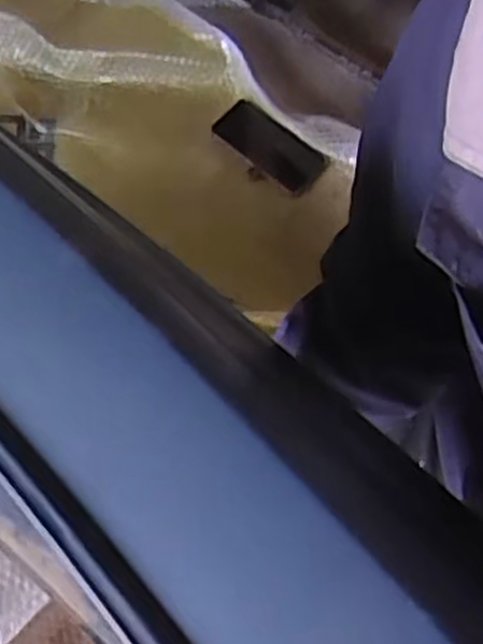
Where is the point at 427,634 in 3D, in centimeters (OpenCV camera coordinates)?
(6.5, 11.1, 28.0)

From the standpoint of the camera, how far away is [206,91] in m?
1.095

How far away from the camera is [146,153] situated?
1062mm

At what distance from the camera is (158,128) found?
42.50 inches

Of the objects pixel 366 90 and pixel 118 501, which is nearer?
pixel 118 501

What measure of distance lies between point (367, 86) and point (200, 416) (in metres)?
0.843

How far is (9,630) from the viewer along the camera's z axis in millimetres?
733

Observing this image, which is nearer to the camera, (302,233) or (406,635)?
(406,635)

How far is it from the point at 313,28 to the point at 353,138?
0.633 feet

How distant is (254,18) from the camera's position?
1076 mm

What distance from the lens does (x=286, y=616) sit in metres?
0.288

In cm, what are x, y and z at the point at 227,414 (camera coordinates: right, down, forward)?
(-0.6, 3.7, 31.2)

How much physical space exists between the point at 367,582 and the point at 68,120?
935 mm

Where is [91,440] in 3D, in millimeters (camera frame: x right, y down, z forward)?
(-64, 49, 320)

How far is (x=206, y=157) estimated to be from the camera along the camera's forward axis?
41.82 inches

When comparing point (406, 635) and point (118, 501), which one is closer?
point (406, 635)

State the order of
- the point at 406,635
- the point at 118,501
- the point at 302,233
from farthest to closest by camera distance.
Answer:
the point at 302,233, the point at 118,501, the point at 406,635

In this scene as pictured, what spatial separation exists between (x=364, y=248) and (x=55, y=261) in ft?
0.776

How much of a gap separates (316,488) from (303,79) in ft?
2.837

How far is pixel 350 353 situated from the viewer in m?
0.557

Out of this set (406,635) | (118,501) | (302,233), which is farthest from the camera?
(302,233)

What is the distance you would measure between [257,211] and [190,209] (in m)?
0.092

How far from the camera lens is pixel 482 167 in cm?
30.6
